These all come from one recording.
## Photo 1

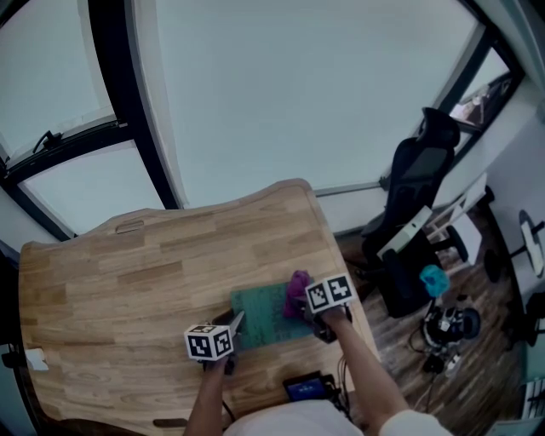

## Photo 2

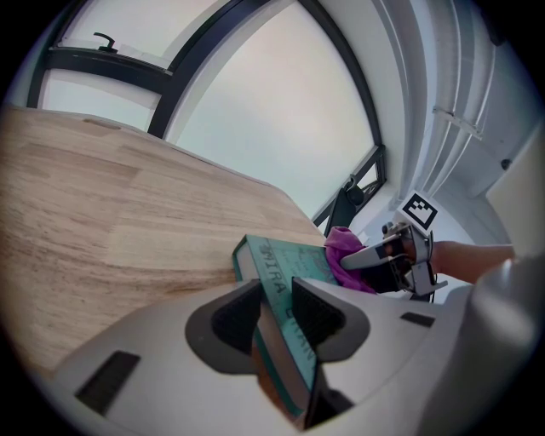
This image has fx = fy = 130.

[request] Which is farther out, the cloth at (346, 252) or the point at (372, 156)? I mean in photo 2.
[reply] point at (372, 156)
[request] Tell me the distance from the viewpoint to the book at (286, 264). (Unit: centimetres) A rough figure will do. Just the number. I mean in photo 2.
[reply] 14
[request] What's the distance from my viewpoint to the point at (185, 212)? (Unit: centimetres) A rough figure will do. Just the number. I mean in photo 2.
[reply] 15
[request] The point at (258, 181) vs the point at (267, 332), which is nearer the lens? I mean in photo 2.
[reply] point at (267, 332)
